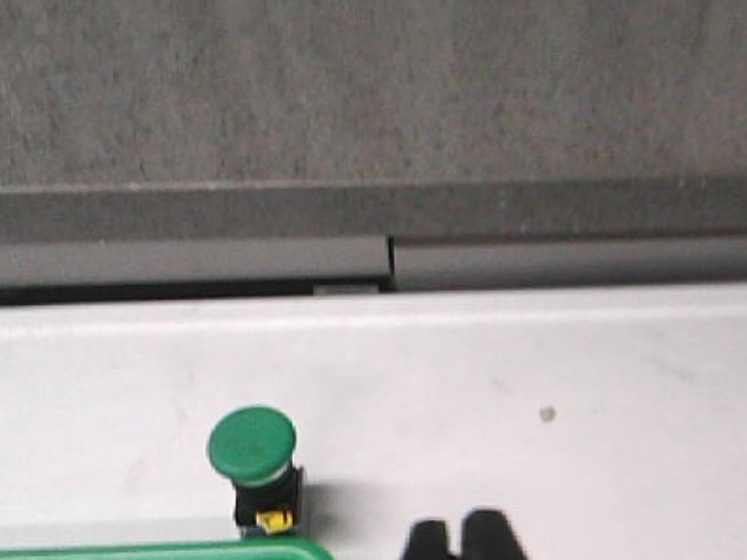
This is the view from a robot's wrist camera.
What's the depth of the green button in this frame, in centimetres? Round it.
about 41 centimeters
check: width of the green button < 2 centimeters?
no
